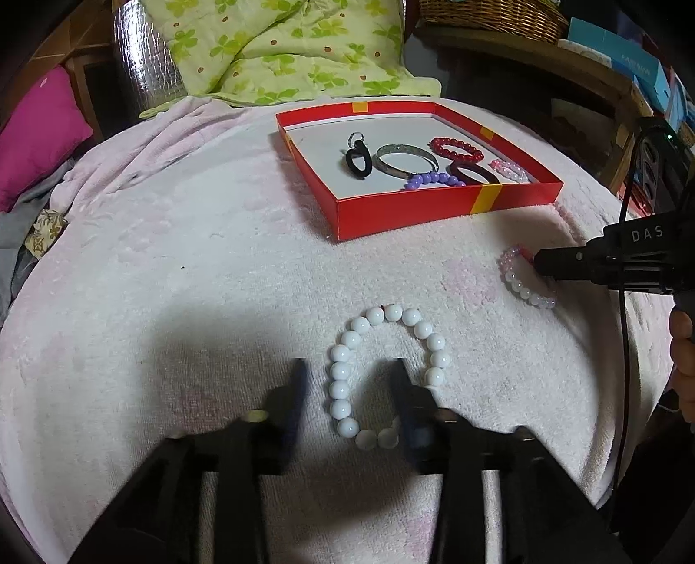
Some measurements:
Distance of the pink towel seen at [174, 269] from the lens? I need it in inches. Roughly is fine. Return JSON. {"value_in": 7}
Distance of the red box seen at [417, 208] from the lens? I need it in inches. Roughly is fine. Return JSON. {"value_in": 7}
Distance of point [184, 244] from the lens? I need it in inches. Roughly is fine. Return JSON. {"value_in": 7}
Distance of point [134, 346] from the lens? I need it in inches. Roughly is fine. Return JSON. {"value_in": 5}
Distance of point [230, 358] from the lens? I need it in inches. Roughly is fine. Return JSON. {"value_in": 5}
